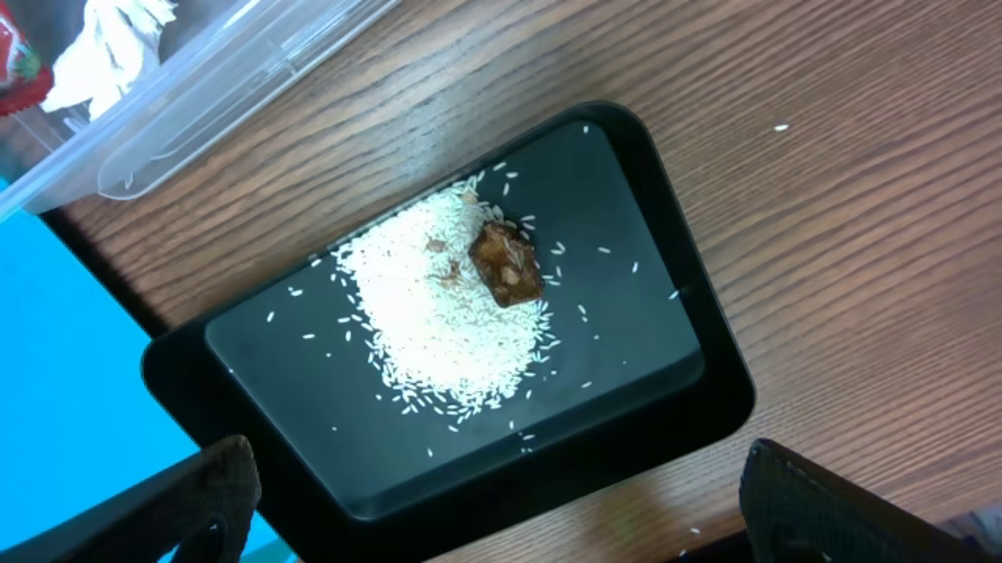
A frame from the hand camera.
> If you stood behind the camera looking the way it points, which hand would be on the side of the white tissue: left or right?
Left
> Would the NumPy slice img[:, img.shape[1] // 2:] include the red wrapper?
No
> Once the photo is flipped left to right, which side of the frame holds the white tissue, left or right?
Right
